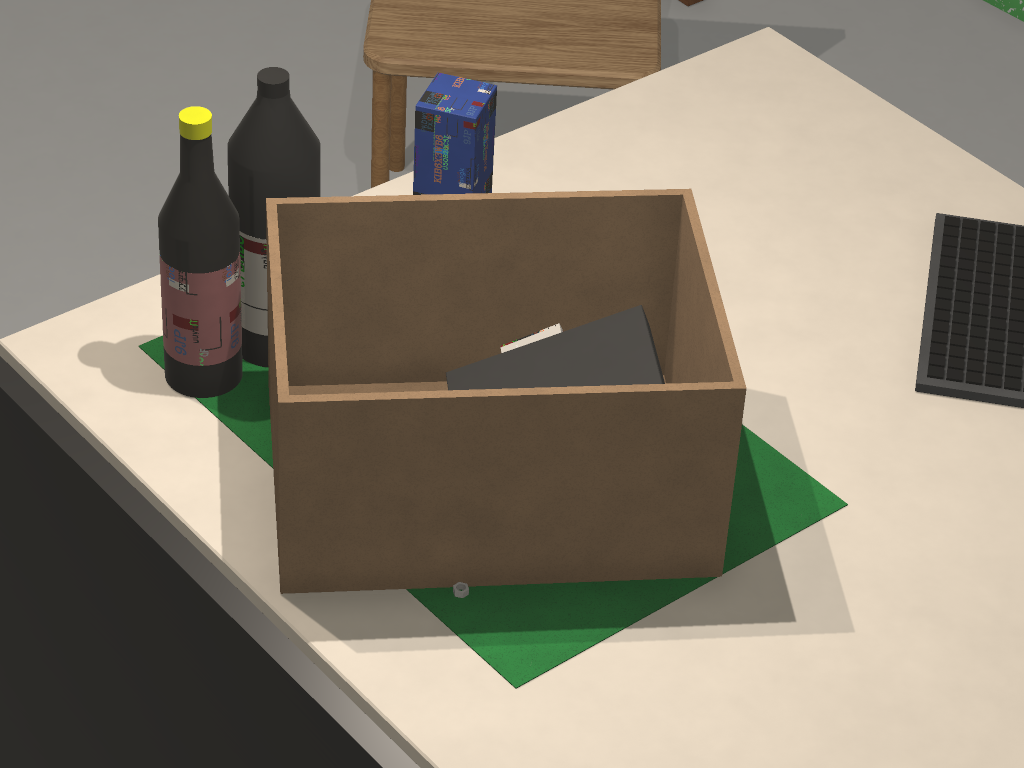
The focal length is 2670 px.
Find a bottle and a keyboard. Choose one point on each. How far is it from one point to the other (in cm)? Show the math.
Bottle: pixel (200, 270), depth ≈ 249.3 cm
Keyboard: pixel (974, 312), depth ≈ 272.9 cm
Gap across the image ≈ 76.5 cm
Depth gap = 272.9 − 249.3 = 23.6 cm
Straight-line distance = √(gap across the image² + depth gap²) = √(76.5² + 23.6²) = 80.1 cm
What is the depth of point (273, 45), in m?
4.783
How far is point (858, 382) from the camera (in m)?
2.658
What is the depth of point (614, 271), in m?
2.558
